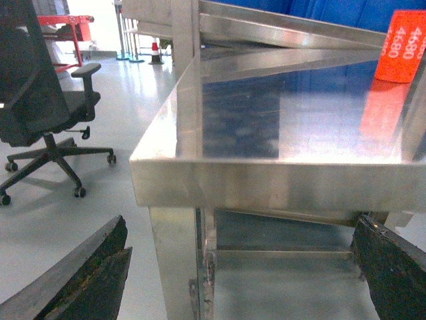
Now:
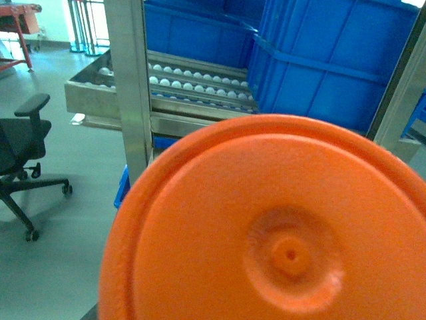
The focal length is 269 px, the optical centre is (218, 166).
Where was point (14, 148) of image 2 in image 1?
[69, 106]
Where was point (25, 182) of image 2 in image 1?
[76, 148]
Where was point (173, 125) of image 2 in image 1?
[221, 23]
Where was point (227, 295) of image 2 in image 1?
out of view
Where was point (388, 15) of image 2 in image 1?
out of view
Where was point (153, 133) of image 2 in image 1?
[201, 34]
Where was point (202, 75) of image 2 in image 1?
hidden
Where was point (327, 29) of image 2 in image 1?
out of view
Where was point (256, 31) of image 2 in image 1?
out of view
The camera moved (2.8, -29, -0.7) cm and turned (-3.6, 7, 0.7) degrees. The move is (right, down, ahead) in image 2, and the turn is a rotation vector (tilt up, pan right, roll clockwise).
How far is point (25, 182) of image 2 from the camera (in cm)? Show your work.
Same point in image 1: (76, 148)
Lens distortion: small
Corrected for the turn = (76, 148) rotated by (3.6, -7, -0.7) degrees = (29, 131)
Disparity in y = 131 - 182 = -51 px
Pixels from centre = 131 - 166 = -35 px
Depth = (focal length * move down - pixels from centre * move ahead) / disparity = (269 * (-29) - (-35) * (-0.7)) / (-51) = (-7801 - 24.5) / (-51) = -7825.5 / (-51) = 153.4 cm
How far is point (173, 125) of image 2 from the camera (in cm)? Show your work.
Same point in image 1: (221, 23)
Lens distortion: small
Corrected for the turn = (221, 23) rotated by (3.6, -7, -0.7) degrees = (186, 0)
Disparity in y = 0 - 125 = -125 px
Pixels from centre = 0 - 166 = -166 px
Depth = (focal length * move down - pixels from centre * move ahead) / disparity = (269 * (-29) - (-166) * (-0.7)) / (-125) = (-7801 - 116.2) / (-125) = -7917.2 / (-125) = 63.3 cm
